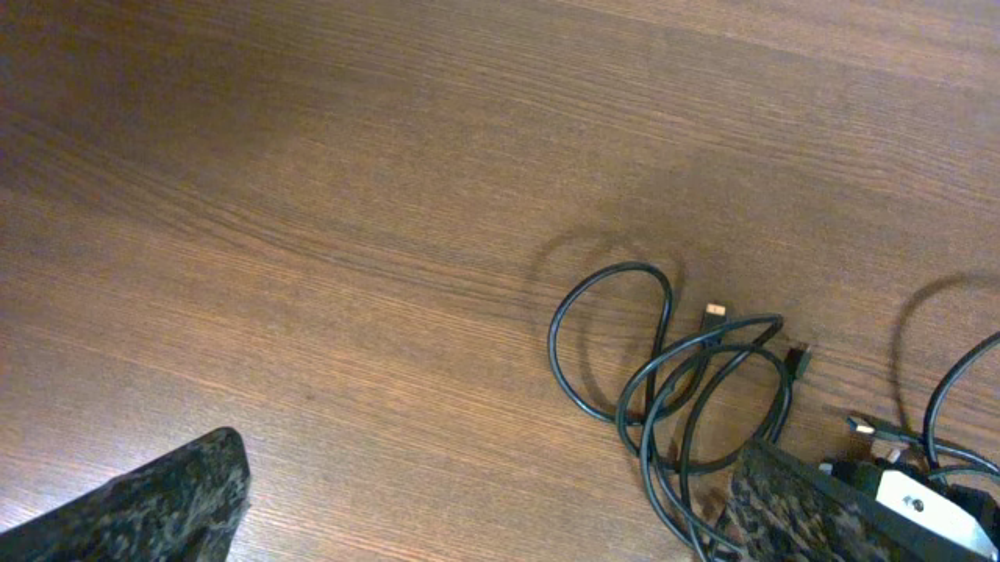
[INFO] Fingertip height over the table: 0.267 m.
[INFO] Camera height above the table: 0.367 m.
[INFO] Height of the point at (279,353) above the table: 0.000 m.
